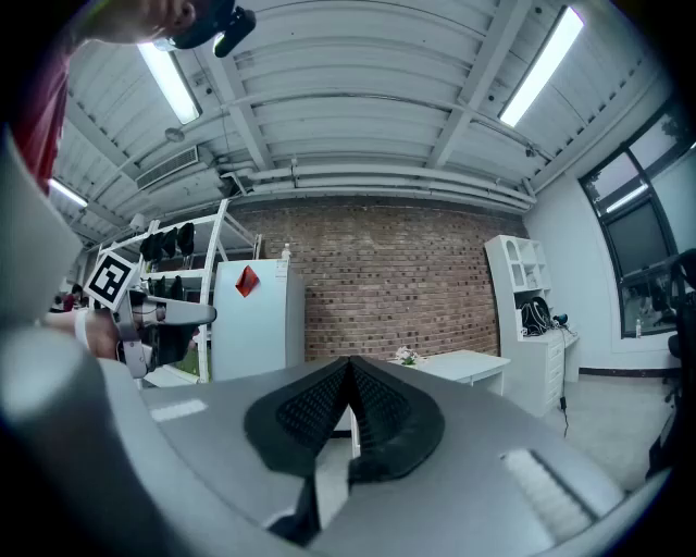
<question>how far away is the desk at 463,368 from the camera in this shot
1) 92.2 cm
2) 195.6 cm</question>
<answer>1</answer>
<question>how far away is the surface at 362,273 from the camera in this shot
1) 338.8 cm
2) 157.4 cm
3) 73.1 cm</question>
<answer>2</answer>
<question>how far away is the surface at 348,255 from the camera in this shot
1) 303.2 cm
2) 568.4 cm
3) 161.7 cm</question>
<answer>3</answer>
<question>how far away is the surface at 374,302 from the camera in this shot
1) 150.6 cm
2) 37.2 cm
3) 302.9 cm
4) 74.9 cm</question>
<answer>1</answer>
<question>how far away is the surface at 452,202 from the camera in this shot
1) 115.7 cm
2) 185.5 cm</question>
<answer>2</answer>
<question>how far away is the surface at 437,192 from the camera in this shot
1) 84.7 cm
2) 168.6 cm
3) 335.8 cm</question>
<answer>2</answer>
